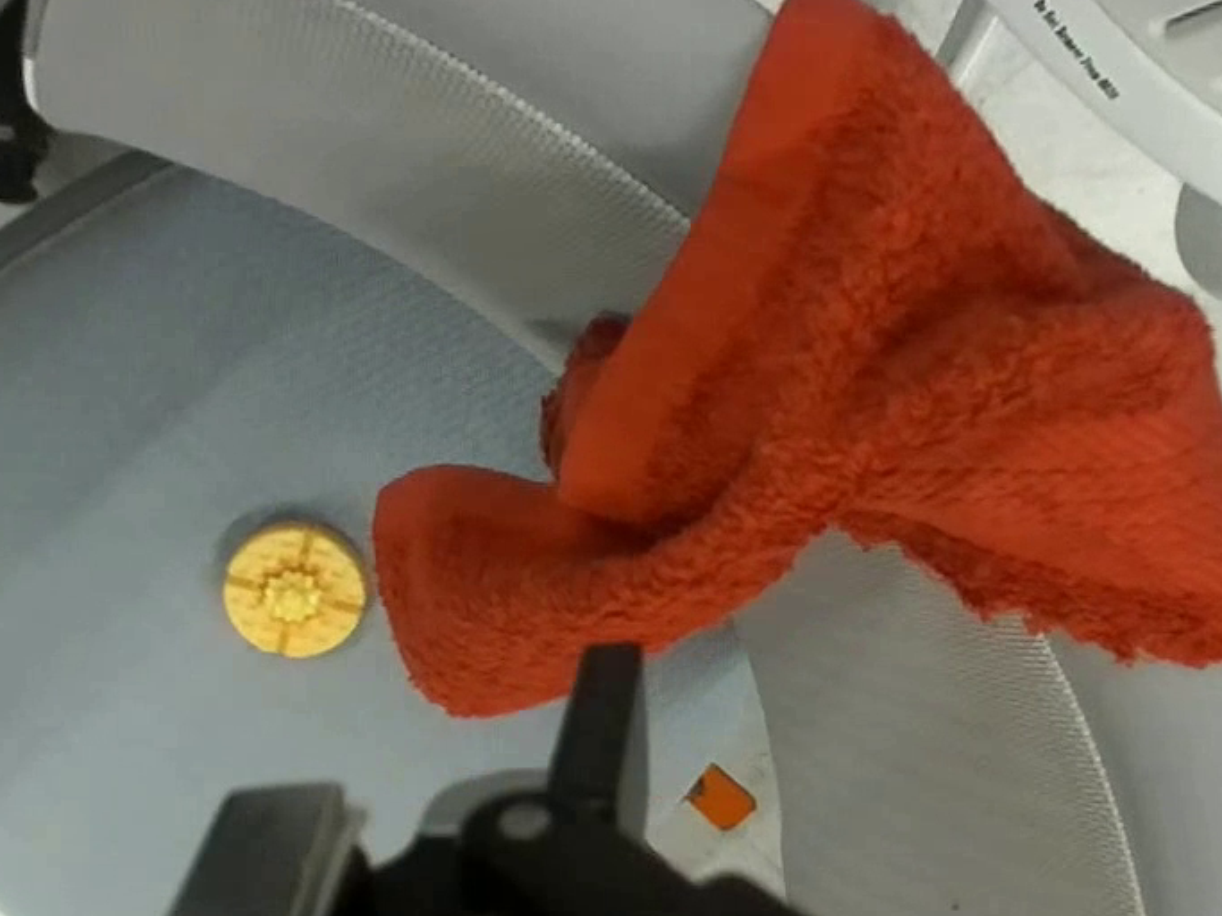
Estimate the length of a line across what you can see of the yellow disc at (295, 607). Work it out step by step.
Real span ≈ 7.2 cm
Endpoints: (295, 523), (295, 657)
Apparent span = 657 - 523 = 134 px
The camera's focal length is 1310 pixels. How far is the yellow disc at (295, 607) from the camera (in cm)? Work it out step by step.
Distance from the camera = focal length * real span / apparent span = 1310 * 7.2 / 134 = 70.4 cm
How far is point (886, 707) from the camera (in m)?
0.439
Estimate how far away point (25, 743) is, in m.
0.715
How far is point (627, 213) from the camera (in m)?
0.288
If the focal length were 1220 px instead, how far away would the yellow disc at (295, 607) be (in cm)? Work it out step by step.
Distance from the camera = focal length * real span / apparent span = 1220 * 7.2 / 134 = 65.6 cm
